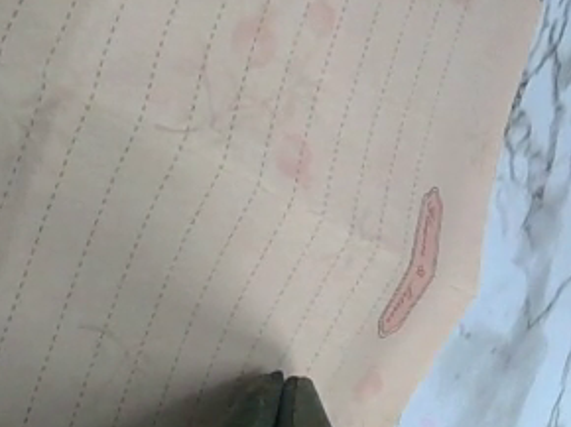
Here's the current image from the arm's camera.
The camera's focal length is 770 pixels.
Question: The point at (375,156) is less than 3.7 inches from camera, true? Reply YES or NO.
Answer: NO.

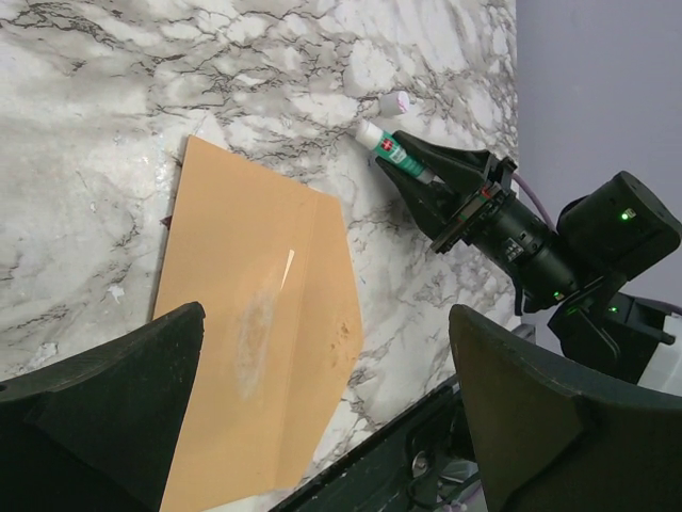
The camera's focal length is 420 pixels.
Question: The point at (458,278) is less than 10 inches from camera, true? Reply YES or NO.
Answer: NO.

